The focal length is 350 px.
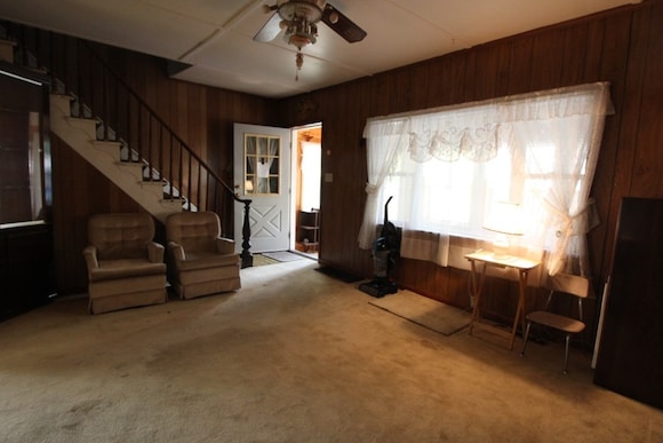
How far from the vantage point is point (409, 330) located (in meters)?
3.21

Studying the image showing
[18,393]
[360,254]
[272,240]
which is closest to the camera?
[18,393]

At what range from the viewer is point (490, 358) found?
8.98 feet

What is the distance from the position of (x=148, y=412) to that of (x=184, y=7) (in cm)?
298

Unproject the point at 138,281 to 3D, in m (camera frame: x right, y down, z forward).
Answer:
(-1.92, 0.60, 3.49)

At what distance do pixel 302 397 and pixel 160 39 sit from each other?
11.9ft

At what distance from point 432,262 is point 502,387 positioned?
178cm

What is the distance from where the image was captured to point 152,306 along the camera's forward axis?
358 cm

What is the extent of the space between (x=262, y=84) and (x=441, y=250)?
3.58 m

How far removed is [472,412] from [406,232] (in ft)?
7.64

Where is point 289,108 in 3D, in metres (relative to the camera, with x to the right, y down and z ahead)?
(-0.72, -1.95, 6.11)

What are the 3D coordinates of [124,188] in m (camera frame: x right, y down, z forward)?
(-2.43, -0.39, 4.11)

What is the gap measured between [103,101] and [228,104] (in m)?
1.81

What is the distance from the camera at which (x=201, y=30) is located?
335 cm

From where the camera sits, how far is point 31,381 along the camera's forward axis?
7.35 feet

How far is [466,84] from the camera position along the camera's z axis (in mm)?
3597

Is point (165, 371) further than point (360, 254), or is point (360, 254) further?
point (360, 254)

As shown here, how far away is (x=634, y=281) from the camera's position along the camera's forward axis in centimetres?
227

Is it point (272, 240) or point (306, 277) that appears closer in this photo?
point (306, 277)

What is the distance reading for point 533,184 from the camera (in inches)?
120

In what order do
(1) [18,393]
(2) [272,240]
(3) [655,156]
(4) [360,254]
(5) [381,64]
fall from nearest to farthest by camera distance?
(1) [18,393], (3) [655,156], (5) [381,64], (4) [360,254], (2) [272,240]

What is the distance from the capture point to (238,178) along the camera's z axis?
5805mm

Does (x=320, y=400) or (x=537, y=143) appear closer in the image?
(x=320, y=400)
